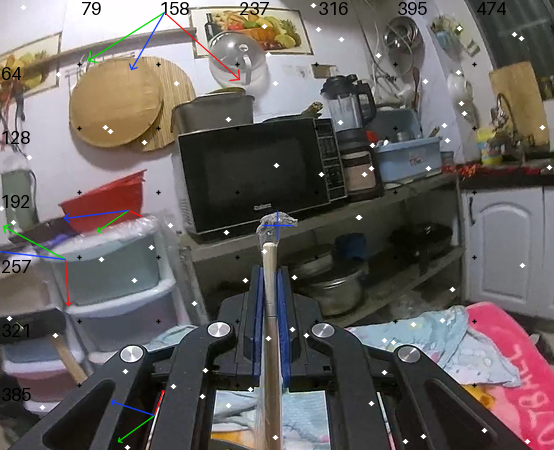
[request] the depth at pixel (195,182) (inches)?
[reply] 26
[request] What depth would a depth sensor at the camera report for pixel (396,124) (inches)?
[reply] 45
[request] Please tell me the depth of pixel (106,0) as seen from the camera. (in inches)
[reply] 30
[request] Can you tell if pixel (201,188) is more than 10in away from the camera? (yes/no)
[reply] yes
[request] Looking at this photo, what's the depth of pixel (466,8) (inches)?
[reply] 40
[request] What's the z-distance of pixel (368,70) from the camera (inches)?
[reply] 51
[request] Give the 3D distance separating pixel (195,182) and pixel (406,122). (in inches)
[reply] 41
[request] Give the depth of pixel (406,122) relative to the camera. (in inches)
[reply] 46
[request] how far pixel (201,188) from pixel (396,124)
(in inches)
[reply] 38
